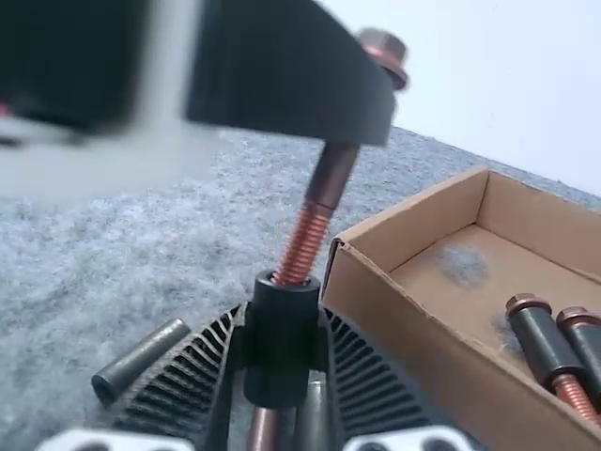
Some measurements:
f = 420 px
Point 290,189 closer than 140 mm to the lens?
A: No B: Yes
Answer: A: No
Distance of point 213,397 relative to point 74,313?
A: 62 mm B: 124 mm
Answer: B: 124 mm
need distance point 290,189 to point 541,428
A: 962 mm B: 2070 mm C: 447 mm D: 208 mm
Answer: D: 208 mm
